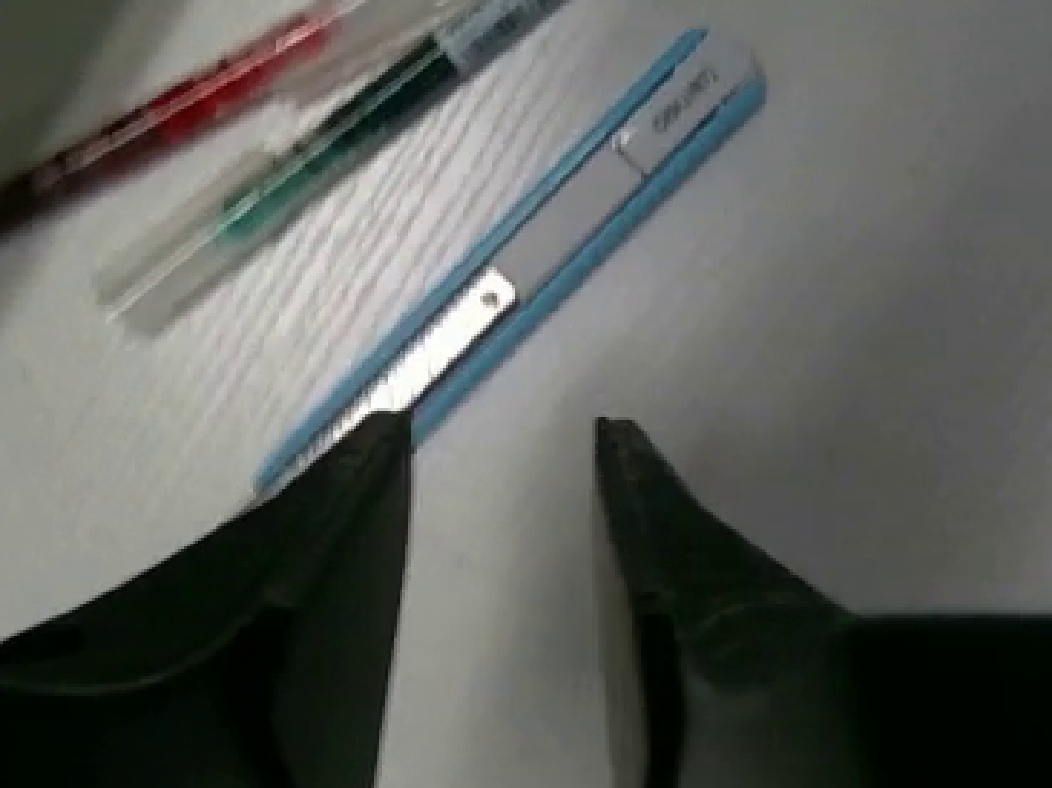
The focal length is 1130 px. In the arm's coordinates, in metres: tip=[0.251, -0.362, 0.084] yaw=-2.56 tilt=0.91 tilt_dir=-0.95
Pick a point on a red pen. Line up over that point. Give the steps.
Red pen: pixel (398, 1)
Going straight down, the gripper lands at: (531, 410)
Error right in the picture ~ -0.026 m
Error up in the picture ~ 0.079 m
Picture right, in the arm's axes = (cos(yaw), sin(yaw)) = (cos(-2.56), sin(-2.56)) = (-0.836, -0.549)
Picture up, in the arm's axes = (-sin(yaw), cos(yaw)) = (0.549, -0.836)
Move = error right * picture right + error up * picture up = -0.026 * (-0.836, -0.549) + 0.079 * (0.549, -0.836) = (0.065, -0.052) m
Goal = tip + move = (0.251, -0.362) + (0.065, -0.052) = (0.316, -0.414) m
Distance to move = sqrt(0.065**2 + (-0.052)**2) = 0.083 m
Lined up already (within 0.02 m)? 0.083 >= 0.02, so no
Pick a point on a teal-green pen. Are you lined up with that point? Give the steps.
Teal-green pen: pixel (245, 217)
Going straight down, the gripper lands at: (531, 410)
Error right in the picture ~ -0.056 m
Error up in the picture ~ 0.038 m
Picture right, in the arm's axes = (cos(yaw), sin(yaw)) = (cos(-2.56), sin(-2.56)) = (-0.836, -0.549)
Picture up, in the arm's axes = (-sin(yaw), cos(yaw)) = (0.549, -0.836)
Move = error right * picture right + error up * picture up = -0.056 * (-0.836, -0.549) + 0.038 * (0.549, -0.836) = (0.068, -0.001) m
Goal = tip + move = (0.251, -0.362) + (0.068, -0.001) = (0.319, -0.363) m
Distance to move = sqrt(0.068**2 + (-0.001)**2) = 0.068 m
Lined up (within 0.02 m)? 0.068 >= 0.02, so no
